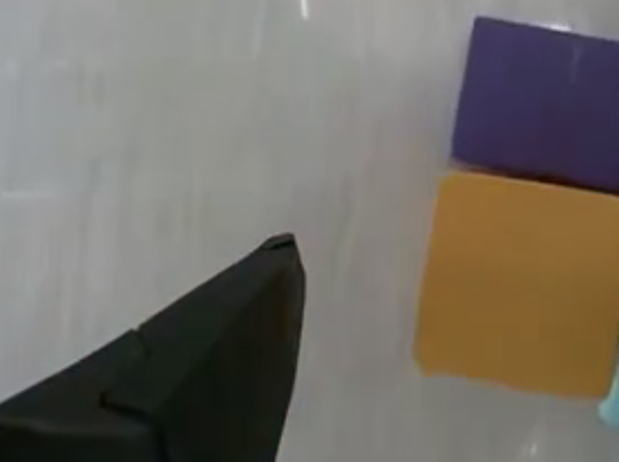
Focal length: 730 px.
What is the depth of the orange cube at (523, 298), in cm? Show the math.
Real size ~ 3.1 cm
Edge pixels: (509, 386), (542, 183)
Apparent size = sqrt((542 - 509)**2 + (386 - 183)**2) = 206 px
Depth = focal length * real size / apparent size = 730 * 3.1 / 206 = 11.0 cm
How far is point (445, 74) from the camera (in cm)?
14.0
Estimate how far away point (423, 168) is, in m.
0.140
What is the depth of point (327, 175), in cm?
14.2
